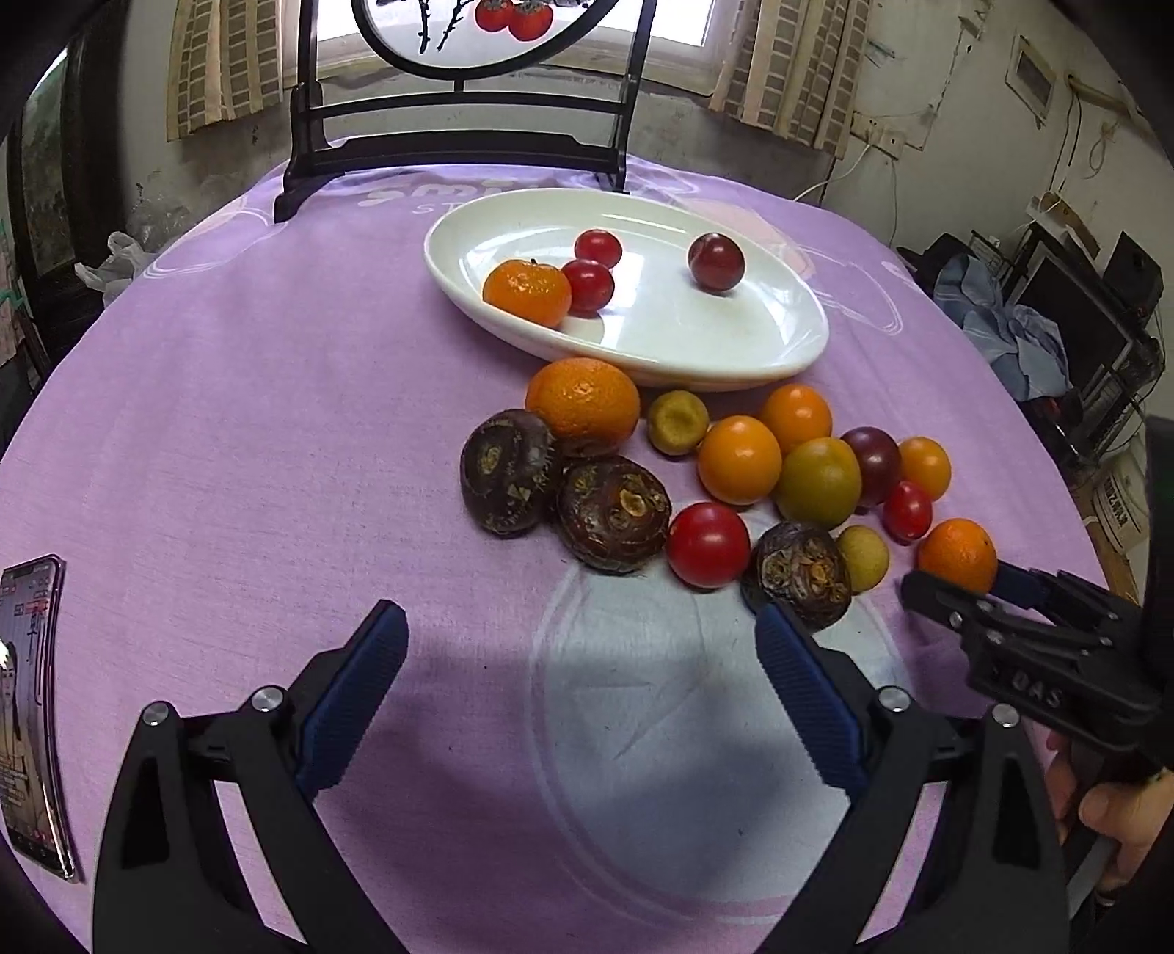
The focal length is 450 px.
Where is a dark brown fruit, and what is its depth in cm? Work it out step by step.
Pixel: (613, 511)
Opposite edges: (599, 571), (625, 457)
Size in the image = √((625 − 599)² + (571 − 457)²) = 117 px
True size ≈ 4.1 cm
Distance = focal length × true size ÷ size in the image = 450 × 4.1 ÷ 117 = 15.8 cm
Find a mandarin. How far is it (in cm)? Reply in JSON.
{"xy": [527, 293], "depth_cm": 19.3}
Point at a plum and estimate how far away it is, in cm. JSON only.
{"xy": [716, 262], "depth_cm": 26.4}
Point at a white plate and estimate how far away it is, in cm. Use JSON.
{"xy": [734, 351], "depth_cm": 24.2}
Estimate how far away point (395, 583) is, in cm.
14.2
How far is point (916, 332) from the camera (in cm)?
33.4
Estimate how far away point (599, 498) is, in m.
0.15
